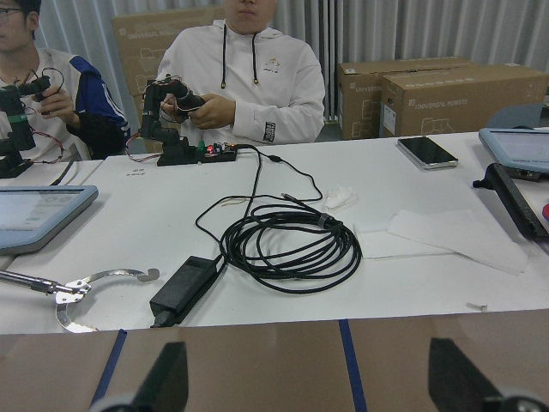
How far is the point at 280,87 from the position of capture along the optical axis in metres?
1.273

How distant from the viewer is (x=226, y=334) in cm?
41.9

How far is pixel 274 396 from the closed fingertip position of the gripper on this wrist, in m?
0.226

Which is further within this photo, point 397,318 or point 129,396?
point 397,318

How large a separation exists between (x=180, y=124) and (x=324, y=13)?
2.129 m

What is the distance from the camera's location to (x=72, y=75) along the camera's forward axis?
4.344ft

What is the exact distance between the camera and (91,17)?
284.2cm

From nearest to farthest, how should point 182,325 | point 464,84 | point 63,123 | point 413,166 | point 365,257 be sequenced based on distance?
1. point 182,325
2. point 365,257
3. point 413,166
4. point 63,123
5. point 464,84

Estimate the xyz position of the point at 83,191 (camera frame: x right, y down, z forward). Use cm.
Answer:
(-39.8, -2.9, 82.4)

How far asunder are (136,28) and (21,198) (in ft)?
6.633

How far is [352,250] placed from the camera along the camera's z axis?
64.3cm

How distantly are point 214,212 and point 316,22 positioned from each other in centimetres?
256.8

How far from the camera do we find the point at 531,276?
1.857 ft

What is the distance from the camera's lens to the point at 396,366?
37.3cm

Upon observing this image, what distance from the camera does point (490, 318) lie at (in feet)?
1.342

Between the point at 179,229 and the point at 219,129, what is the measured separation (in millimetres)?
550

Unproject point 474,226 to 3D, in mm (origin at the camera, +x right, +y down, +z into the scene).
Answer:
(337, 34, 677)

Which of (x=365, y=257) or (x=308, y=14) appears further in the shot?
(x=308, y=14)

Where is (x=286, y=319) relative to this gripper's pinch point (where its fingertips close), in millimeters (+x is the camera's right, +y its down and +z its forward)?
(2, 95, 374)

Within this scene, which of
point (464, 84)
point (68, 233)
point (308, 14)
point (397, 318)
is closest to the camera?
point (397, 318)

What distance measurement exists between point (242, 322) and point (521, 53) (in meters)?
3.445

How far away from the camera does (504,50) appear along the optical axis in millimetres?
3037

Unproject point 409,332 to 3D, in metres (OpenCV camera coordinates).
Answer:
(0.135, 0.128, 0.404)

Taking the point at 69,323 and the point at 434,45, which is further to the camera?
the point at 434,45

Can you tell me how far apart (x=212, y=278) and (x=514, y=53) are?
11.070 ft

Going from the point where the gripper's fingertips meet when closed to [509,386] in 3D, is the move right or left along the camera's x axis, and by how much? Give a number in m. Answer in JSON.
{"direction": "right", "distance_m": 0.192}

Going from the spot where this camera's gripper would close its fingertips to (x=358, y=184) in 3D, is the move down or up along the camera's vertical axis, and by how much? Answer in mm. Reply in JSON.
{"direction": "up", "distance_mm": 102}
